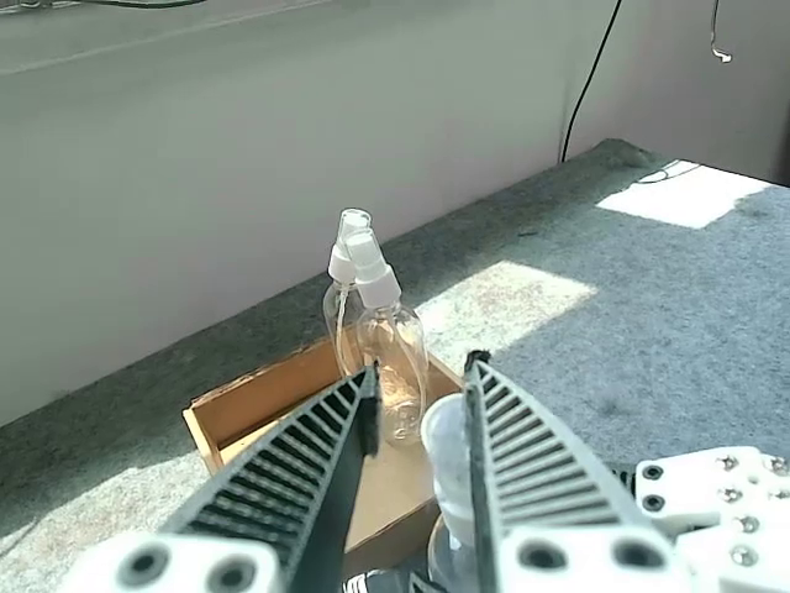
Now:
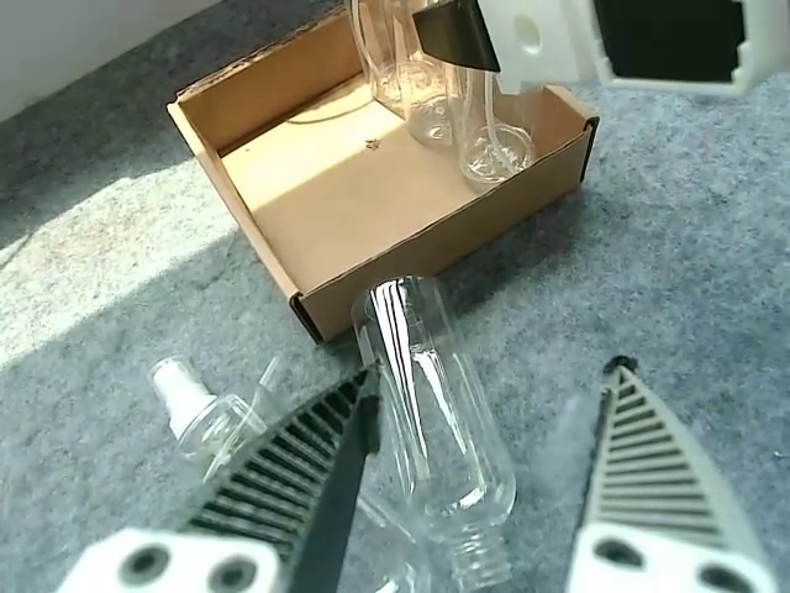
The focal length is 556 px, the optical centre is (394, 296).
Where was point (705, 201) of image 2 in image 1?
hidden
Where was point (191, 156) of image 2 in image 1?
[194, 449]
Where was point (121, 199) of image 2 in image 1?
[126, 488]
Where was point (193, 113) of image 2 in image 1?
[202, 415]
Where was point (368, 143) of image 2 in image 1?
hidden
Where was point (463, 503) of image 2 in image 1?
out of view
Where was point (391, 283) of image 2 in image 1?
[359, 577]
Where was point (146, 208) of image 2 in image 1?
[148, 497]
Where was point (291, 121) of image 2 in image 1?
[281, 419]
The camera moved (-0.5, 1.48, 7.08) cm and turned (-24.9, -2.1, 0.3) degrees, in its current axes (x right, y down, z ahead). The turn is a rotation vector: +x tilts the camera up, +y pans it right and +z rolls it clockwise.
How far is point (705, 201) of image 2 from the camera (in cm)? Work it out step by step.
In image 1: hidden, so can't triangulate
Estimated depth ≈ 25.3 cm
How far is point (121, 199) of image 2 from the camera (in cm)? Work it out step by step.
In image 1: (126, 488)
Lens distortion: small
With the camera's turn undone = (126, 488) rotated by (24.9, 2.1, -0.3) degrees = (164, 239)
Shift in x = 164 - 121 = 43 px
Pixels from centre = 164 - 394 = -230 px
Depth = (focal length * move right - pixels from centre * move ahead) / shift = (556 * (-0.5) - (-230) * 7.08) / 43 = (-278 - (-1628.4)) / 43 = 1350.4 / 43 = 31.4 cm
